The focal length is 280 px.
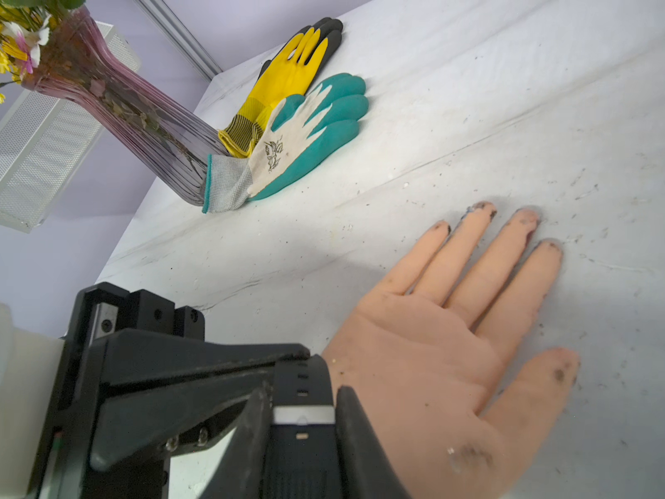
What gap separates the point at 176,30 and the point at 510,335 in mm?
782

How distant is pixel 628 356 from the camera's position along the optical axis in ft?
0.46

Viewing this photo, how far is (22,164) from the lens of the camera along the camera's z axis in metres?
0.34

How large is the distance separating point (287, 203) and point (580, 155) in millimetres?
227

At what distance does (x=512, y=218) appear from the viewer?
0.592 ft

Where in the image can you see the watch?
(301,374)

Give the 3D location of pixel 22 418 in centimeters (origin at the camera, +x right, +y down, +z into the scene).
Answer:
(-11.1, 5.6, 8.8)

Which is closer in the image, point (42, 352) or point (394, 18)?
point (42, 352)

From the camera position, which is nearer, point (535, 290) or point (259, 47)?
point (535, 290)

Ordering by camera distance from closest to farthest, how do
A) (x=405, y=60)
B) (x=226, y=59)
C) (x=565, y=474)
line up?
(x=565, y=474) < (x=405, y=60) < (x=226, y=59)

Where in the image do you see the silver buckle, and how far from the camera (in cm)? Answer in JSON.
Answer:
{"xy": [303, 416], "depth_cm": 8.2}

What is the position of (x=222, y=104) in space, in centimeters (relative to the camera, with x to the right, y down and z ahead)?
(-22.1, -26.9, 53.0)

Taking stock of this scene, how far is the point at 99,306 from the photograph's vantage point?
124 millimetres

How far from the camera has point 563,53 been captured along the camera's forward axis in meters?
0.21

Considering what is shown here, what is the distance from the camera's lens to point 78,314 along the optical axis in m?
0.12

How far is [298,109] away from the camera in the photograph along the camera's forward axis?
0.32 m

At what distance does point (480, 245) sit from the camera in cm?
18.6

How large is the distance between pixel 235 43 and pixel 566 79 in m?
0.61
